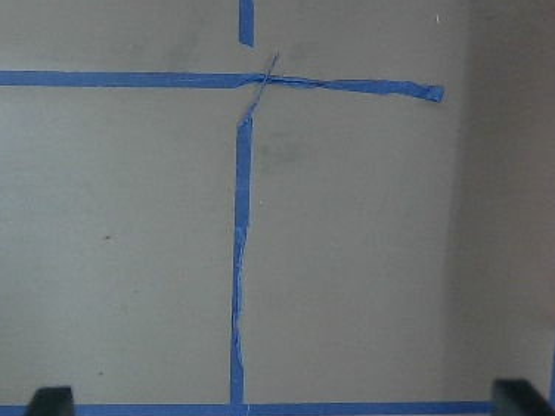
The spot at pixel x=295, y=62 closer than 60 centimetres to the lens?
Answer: Yes.
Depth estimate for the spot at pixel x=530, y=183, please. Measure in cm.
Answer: Somewhere near 49.3 centimetres.
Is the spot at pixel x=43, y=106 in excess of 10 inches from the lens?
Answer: Yes.
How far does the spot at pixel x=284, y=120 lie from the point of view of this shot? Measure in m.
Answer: It's roughly 0.461 metres from the lens.
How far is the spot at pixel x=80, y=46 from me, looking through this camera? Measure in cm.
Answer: Maybe 43.3 centimetres.
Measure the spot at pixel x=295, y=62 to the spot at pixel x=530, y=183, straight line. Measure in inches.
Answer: Around 7.3 inches.
